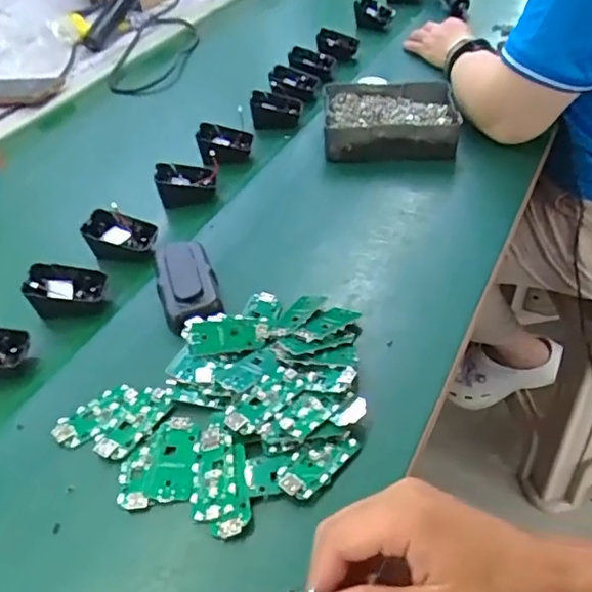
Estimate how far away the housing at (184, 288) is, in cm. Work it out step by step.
Edge pixels: (175, 241), (202, 318)
Physical size ~ 7.4 cm
Size in the image = sqrt((202 - 175)**2 + (318 - 241)**2) = 82 px
Focal length ~ 580 px
Depth = focal length * physical size / size in the image = 580 * 7.4 / 82 = 52.3 cm
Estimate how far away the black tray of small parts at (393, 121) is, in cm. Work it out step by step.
Edge pixels: (324, 123), (463, 120)
Physical size ~ 17.2 cm
Size in the image = sqrt((463 - 324)**2 + (123 - 120)**2) = 139 px
Depth = focal length * physical size / size in the image = 580 * 17.2 / 139 = 71.8 cm
